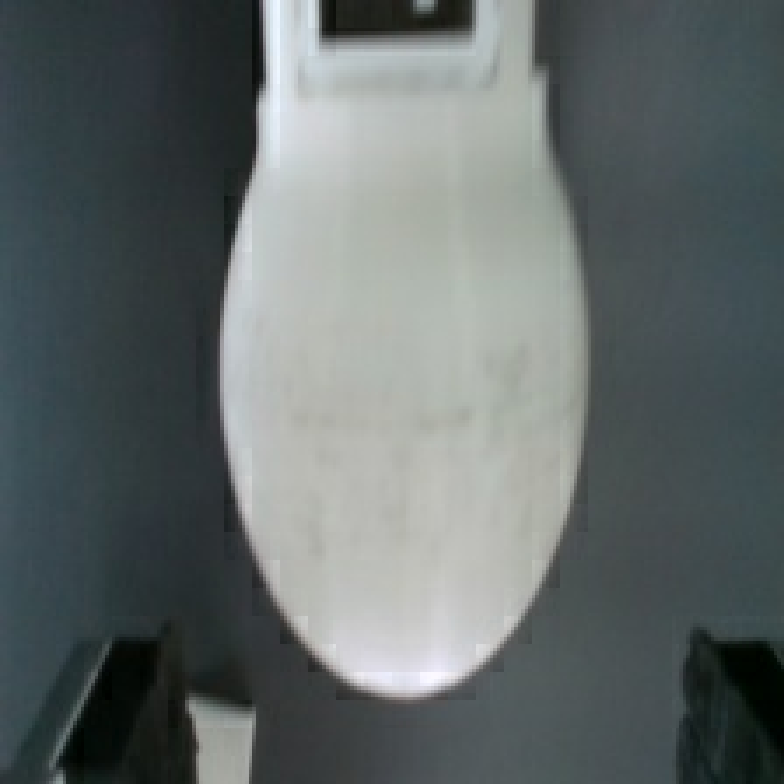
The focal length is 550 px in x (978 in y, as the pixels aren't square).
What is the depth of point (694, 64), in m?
0.119
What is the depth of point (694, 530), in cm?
15.0
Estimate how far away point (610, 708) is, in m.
0.162
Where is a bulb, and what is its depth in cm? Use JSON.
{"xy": [404, 337], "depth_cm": 6.8}
